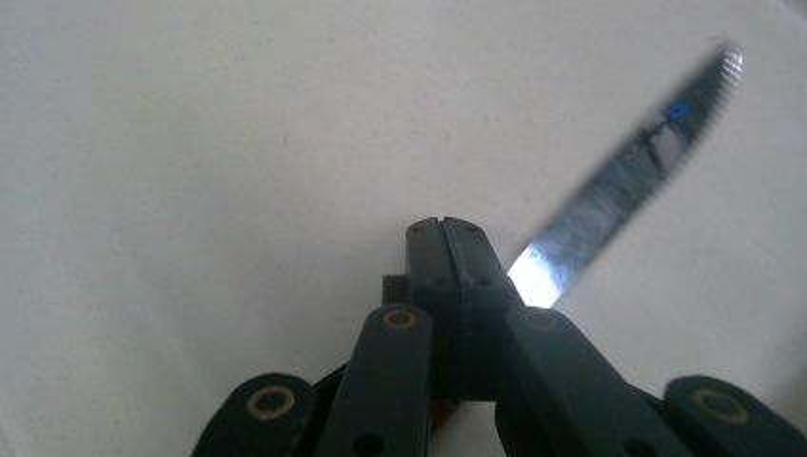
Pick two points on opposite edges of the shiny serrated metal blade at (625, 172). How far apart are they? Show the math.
Physical span ≈ 1.5 cm
Endpoints: (609, 157), (650, 194)
Apparent span = √((650 − 609)² + (194 − 157)²) = 55 px
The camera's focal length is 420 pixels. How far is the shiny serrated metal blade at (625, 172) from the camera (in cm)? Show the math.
Depth = focal length × physical span ÷ apparent span = 420 × 1.5 ÷ 55 = 11.5 cm
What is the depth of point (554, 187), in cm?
11.6
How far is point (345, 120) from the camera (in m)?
0.127
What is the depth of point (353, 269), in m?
0.118
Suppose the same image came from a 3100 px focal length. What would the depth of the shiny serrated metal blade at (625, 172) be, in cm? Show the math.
Depth = focal length × physical span ÷ apparent span = 3100 × 1.5 ÷ 55 = 84.5 cm
